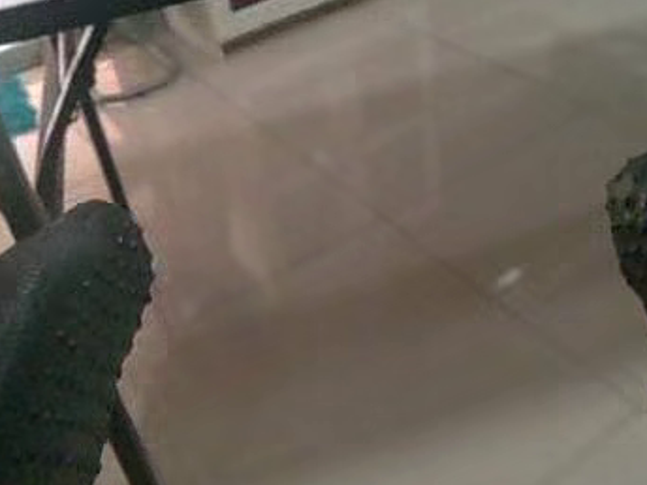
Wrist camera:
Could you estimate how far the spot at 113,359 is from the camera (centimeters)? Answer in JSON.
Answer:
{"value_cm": 9.1}
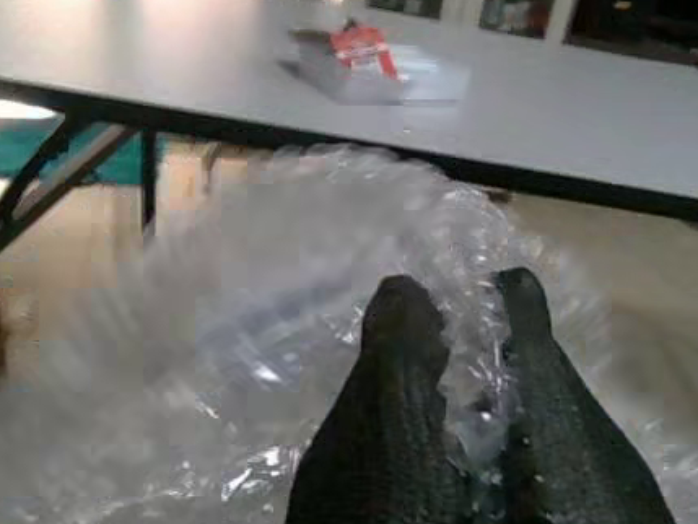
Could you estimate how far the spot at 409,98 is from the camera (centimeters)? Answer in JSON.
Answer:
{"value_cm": 61.6}
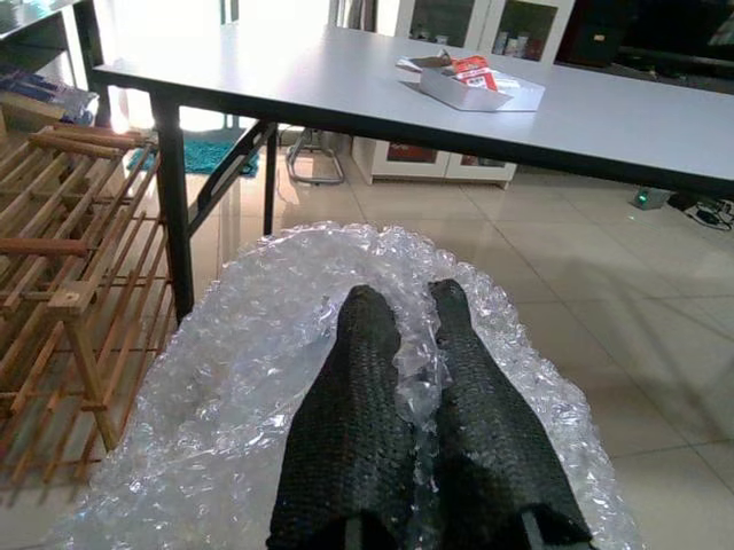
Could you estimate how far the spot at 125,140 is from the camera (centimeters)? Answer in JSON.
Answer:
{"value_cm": 90.2}
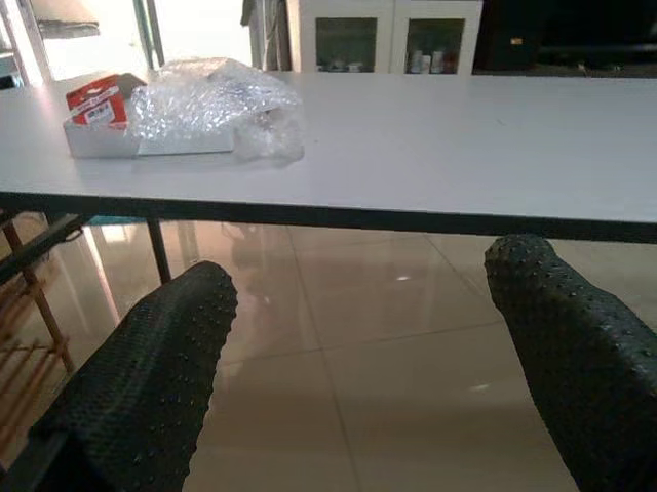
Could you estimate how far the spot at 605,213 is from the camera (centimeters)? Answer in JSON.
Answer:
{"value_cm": 27.9}
